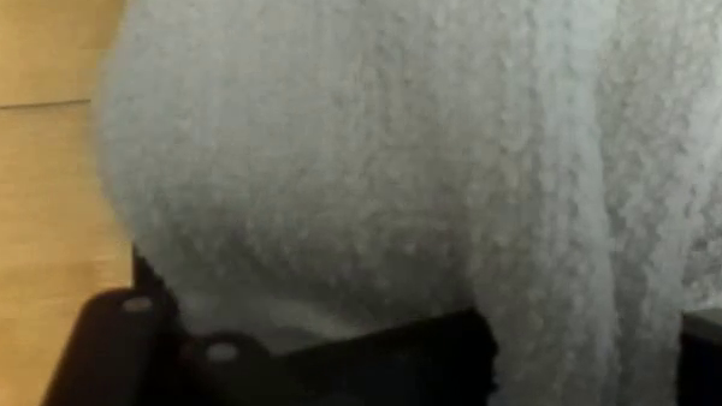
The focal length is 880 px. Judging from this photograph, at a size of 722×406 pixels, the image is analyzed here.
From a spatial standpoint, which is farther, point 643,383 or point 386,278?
point 386,278

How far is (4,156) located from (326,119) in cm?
18.4

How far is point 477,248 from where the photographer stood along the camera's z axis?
0.419 ft

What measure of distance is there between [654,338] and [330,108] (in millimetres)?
58

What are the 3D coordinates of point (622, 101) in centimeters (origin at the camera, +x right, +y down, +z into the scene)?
(3.9, -1.5, 13.1)

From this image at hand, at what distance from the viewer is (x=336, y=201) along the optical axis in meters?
0.137

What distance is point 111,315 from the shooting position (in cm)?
11.8

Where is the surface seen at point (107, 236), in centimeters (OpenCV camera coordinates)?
(-8.6, 1.1, 29.7)

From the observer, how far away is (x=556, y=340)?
0.122m

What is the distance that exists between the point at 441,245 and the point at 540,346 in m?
0.021

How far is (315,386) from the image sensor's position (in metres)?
0.110

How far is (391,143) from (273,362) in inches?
1.56

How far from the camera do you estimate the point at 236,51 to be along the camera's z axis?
0.458 ft

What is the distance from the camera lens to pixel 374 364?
0.118 metres

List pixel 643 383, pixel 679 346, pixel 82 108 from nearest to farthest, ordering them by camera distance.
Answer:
pixel 643 383 < pixel 679 346 < pixel 82 108

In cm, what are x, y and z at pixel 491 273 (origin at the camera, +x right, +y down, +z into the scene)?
(1.8, 1.0, 12.6)

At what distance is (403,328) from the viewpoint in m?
0.127

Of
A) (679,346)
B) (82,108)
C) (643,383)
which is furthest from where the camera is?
(82,108)

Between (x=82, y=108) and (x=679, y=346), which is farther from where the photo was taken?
(x=82, y=108)

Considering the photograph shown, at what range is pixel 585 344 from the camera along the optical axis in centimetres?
12.3

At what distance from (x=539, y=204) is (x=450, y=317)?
2.1 centimetres

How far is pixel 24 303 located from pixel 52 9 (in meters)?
0.103
